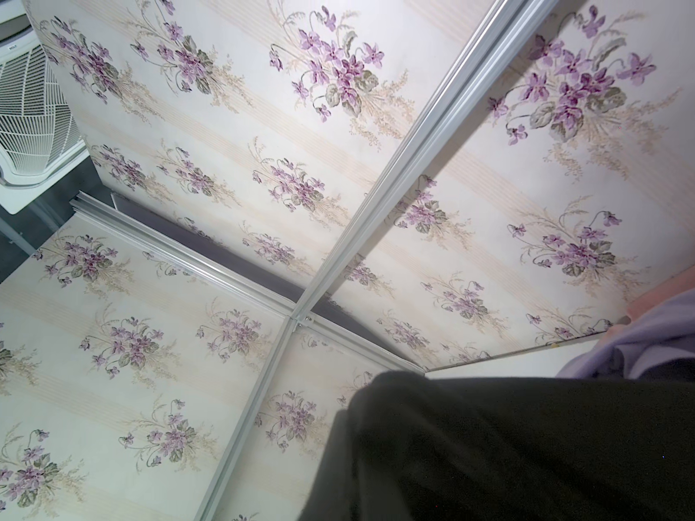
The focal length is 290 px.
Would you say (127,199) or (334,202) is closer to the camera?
(334,202)

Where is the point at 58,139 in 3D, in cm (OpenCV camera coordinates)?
(-179.5, -70.4, 183.2)

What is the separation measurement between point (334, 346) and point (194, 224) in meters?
0.464

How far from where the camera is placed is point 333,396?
0.744 m

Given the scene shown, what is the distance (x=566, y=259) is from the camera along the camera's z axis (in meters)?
0.398

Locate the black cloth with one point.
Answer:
(537, 450)

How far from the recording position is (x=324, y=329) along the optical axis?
2.545ft

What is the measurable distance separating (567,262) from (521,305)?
116 mm

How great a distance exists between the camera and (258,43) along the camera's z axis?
0.347 metres

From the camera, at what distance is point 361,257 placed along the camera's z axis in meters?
0.603

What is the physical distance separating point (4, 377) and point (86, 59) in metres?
0.548

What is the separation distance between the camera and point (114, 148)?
60.6 cm

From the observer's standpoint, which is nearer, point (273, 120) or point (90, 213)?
point (273, 120)

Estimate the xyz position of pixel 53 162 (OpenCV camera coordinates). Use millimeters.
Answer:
(-1879, -588, 1885)

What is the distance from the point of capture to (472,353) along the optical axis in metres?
0.651

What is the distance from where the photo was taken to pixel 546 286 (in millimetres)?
444

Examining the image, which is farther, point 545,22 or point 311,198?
point 311,198

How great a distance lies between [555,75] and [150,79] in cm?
53.2
